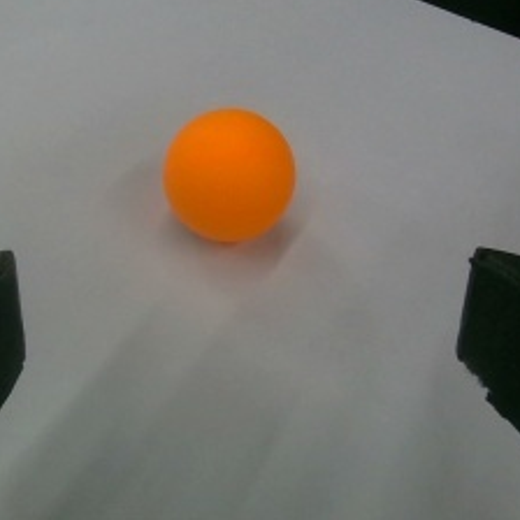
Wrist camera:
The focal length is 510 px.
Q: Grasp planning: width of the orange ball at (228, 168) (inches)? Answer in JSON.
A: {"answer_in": 1.5}
